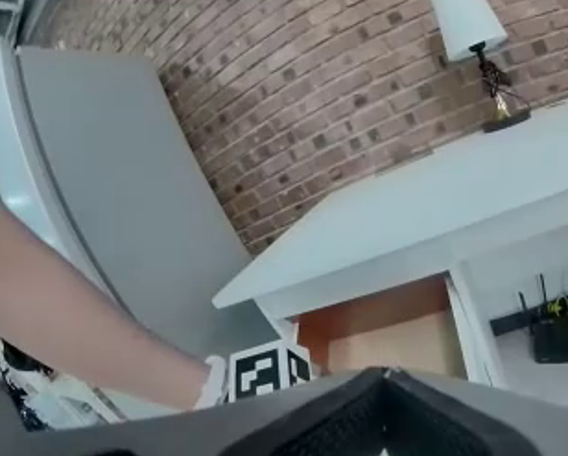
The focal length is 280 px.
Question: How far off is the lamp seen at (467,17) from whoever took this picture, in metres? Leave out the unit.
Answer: 0.44

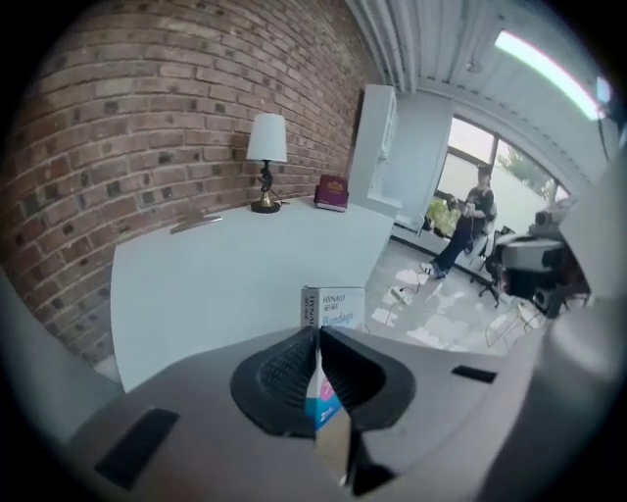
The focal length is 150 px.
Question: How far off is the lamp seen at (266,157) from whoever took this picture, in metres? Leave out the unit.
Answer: 0.45

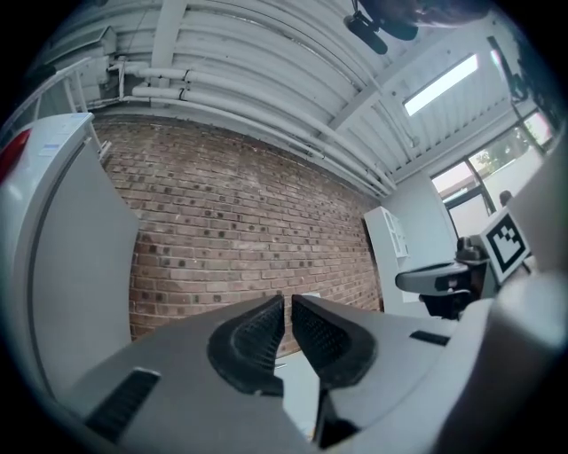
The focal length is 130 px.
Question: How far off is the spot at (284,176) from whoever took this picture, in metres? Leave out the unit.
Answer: 1.20

